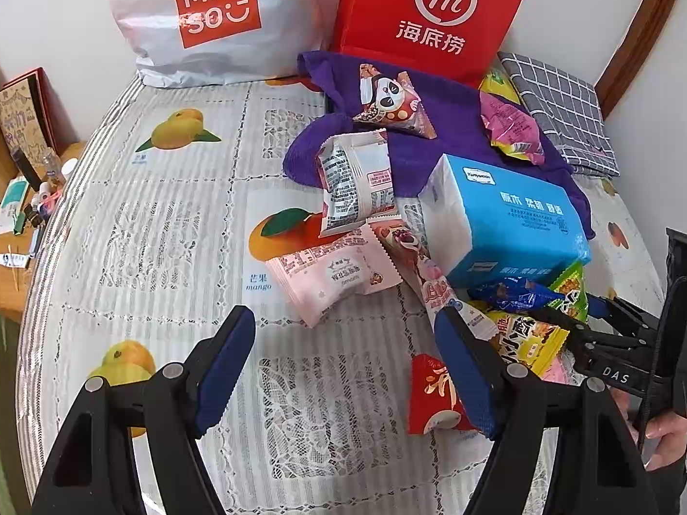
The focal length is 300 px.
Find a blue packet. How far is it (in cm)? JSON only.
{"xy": [515, 295], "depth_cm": 17.8}
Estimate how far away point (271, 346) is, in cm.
16.8
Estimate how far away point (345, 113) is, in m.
0.267
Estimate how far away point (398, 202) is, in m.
0.257
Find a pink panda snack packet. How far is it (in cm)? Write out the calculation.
Position in the image: (353, 264)
Opposite edges: (287, 295), (382, 247)
Size in the image = √((382 − 287)² + (295 − 247)²) = 106 px
Actual size ≈ 7.3 cm
Depth = focal length × actual size ÷ size in the image = 300 × 7.3 ÷ 106 = 20.7 cm
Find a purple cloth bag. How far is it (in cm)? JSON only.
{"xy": [450, 105], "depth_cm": 38.3}
